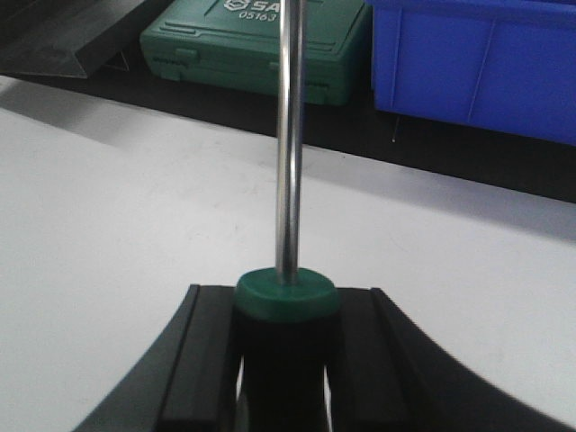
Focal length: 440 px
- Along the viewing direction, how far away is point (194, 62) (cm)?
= 69.5
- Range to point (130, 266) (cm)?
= 55.2
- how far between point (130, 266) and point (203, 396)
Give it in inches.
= 20.2
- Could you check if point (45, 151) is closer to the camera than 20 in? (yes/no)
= no
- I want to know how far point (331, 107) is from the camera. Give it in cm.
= 66.5
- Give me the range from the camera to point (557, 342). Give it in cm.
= 44.8
